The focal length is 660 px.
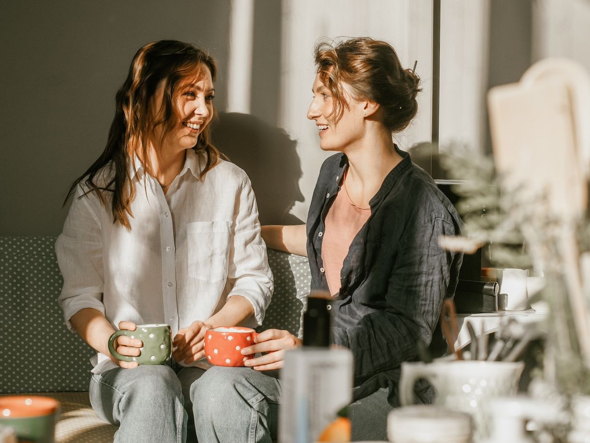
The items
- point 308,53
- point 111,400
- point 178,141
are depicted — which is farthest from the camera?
point 308,53

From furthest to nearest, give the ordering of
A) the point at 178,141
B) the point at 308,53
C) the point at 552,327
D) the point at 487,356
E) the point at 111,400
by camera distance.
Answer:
the point at 308,53 > the point at 178,141 > the point at 111,400 > the point at 487,356 > the point at 552,327

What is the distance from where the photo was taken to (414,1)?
7.11 feet

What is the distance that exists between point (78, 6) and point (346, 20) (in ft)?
2.80

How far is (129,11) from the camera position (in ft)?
6.75

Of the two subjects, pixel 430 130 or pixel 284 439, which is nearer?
pixel 284 439

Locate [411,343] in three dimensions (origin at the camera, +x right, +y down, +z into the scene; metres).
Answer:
(0.26, 0.27, 1.47)

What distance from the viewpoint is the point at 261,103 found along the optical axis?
2145mm

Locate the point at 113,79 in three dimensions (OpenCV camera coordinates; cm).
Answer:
(-57, -44, 205)

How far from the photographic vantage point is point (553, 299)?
62cm

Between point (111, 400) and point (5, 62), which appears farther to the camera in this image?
point (5, 62)

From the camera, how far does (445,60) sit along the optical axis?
2.22 m

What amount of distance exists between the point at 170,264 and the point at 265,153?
598mm

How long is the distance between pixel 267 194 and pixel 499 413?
5.17ft

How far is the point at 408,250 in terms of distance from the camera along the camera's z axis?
5.03 ft

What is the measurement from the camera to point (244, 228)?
1.81 m

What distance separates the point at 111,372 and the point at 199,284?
1.13 ft

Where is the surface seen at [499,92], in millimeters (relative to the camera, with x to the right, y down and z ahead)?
(204, -129, 666)

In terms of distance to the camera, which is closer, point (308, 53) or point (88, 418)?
point (88, 418)

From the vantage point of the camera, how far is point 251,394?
140cm

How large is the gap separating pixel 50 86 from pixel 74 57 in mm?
117

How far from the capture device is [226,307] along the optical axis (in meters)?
1.66

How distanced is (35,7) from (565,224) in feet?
6.11
